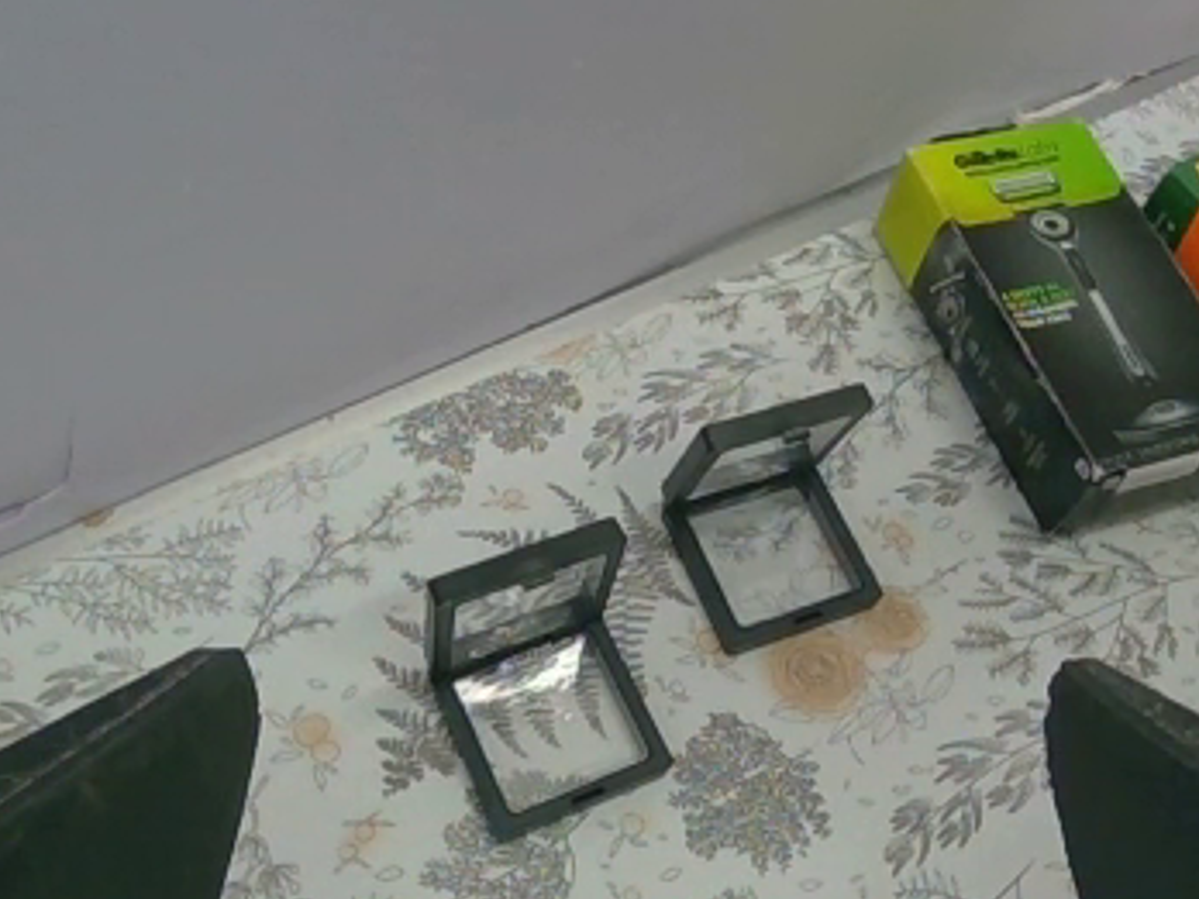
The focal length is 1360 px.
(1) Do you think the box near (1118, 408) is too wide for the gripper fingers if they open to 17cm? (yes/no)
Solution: no
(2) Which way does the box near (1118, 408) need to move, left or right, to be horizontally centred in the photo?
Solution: left
